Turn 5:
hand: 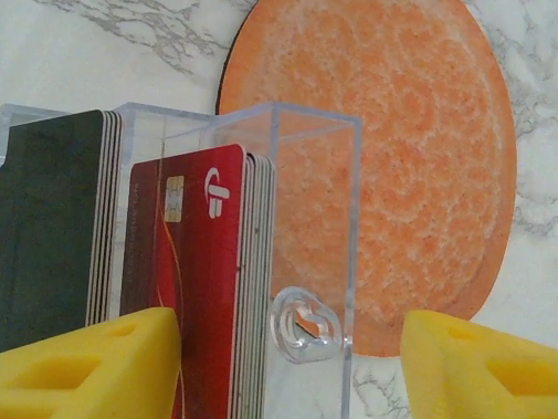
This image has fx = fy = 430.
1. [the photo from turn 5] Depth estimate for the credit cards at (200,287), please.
~3.8 inches.
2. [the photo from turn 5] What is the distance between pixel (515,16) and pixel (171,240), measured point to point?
~12.4 inches.
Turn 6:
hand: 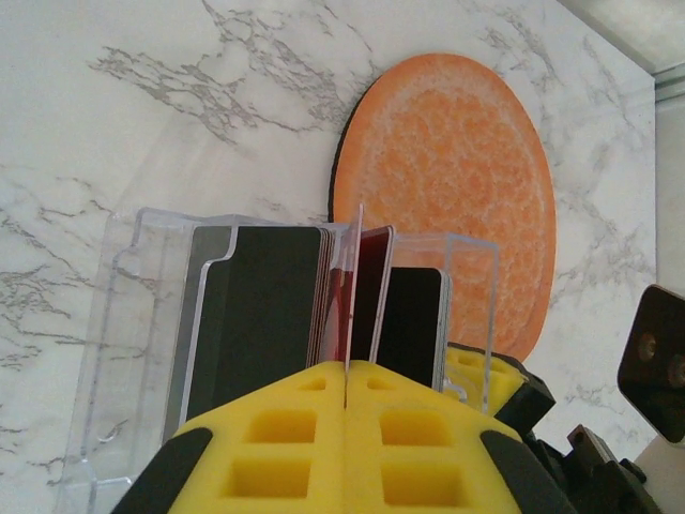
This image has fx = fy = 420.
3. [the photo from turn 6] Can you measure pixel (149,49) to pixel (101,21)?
~0.7 inches.
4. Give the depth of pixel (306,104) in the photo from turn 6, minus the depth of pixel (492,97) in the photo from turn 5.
-2.6 inches.
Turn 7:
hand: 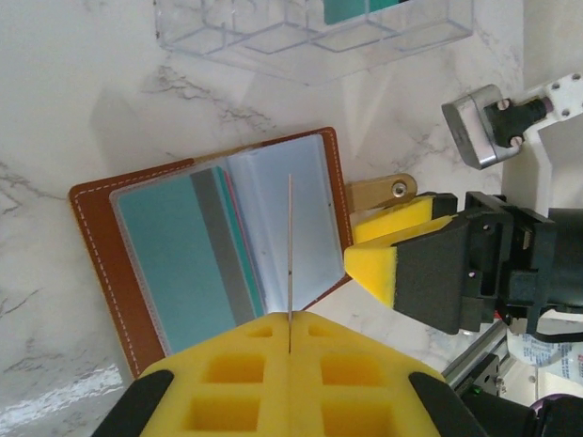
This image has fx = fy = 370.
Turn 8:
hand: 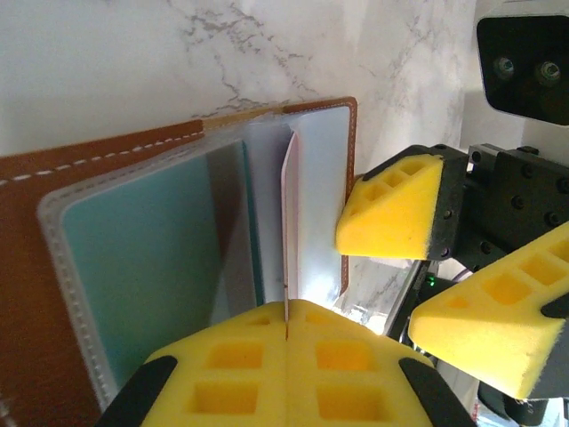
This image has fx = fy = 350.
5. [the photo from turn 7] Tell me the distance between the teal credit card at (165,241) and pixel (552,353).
~20.6 inches.
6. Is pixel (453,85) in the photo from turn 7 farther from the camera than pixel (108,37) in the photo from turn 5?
Yes.
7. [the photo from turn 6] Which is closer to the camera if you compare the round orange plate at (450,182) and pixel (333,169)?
Pixel (333,169).
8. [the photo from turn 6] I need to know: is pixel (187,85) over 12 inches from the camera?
No.
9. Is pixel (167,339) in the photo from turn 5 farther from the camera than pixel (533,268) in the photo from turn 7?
No.
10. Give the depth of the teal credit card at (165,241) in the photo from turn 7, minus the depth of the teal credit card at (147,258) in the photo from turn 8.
3.2 inches.
